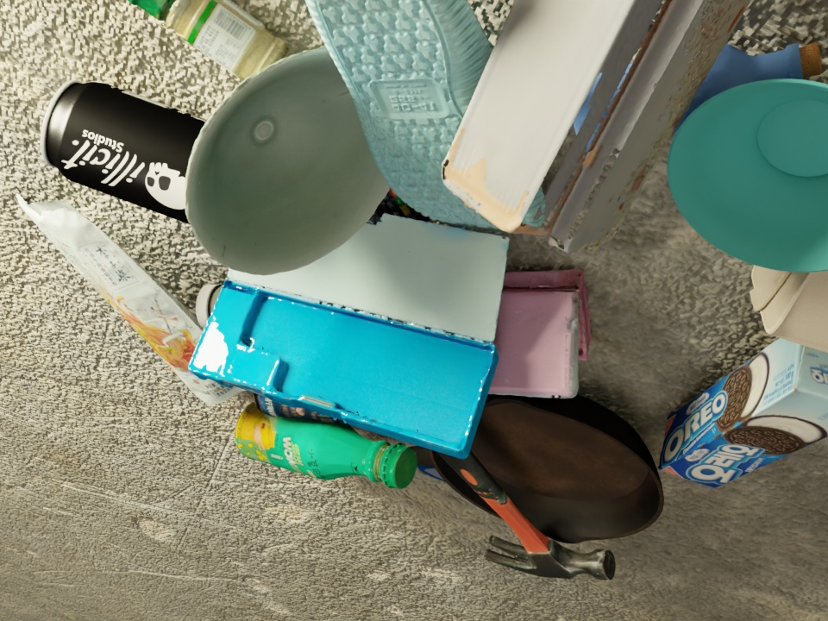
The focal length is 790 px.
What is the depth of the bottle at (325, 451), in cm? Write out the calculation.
Opposite edges: (235, 430), (416, 472)
Actual size ≈ 19.7 cm
Size in pixels = √((416 − 235)² + (472 − 430)²) = 186 px
Distance from the camera = focal length × actual size ÷ size in pixels = 790 × 19.7 ÷ 186 = 83.7 cm
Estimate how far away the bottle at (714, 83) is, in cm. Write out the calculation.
Opposite edges: (572, 127), (819, 46)
Actual size ≈ 15.3 cm
Size in pixels = √((819 − 572)² + (127 − 46)²) = 260 px
Distance from the camera = focal length × actual size ÷ size in pixels = 790 × 15.3 ÷ 260 = 46.5 cm
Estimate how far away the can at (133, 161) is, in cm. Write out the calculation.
Opposite edges: (44, 118), (186, 170)
Actual size ≈ 11.7 cm
Size in pixels = √((186 − 44)² + (170 − 118)²) = 151 px
Distance from the camera = focal length × actual size ÷ size in pixels = 790 × 11.7 ÷ 151 = 61.2 cm
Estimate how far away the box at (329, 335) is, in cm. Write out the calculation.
Opposite edges: (225, 276), (497, 361)
Actual size ≈ 23.0 cm
Size in pixels = √((497 − 225)² + (361 − 276)²) = 285 px
Distance from the camera = focal length × actual size ÷ size in pixels = 790 × 23.0 ÷ 285 = 63.8 cm
